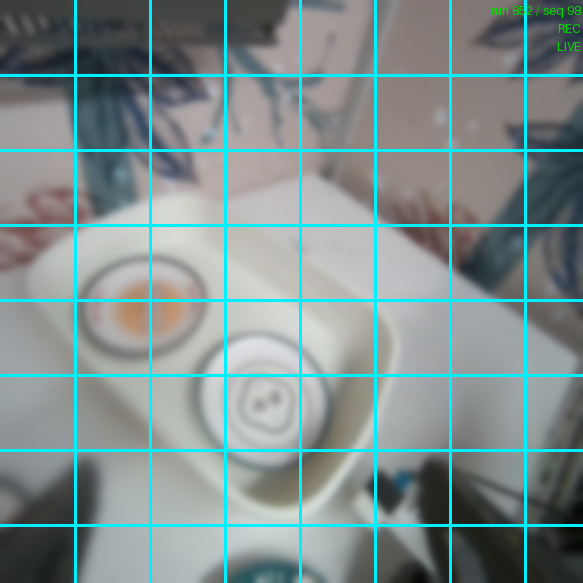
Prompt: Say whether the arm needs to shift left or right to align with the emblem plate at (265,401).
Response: right

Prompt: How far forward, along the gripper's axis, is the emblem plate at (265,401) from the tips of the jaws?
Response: approx. 27.5 cm

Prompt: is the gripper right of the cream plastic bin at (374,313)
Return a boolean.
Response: false

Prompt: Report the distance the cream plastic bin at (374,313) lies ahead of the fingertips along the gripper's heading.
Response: approx. 34.7 cm

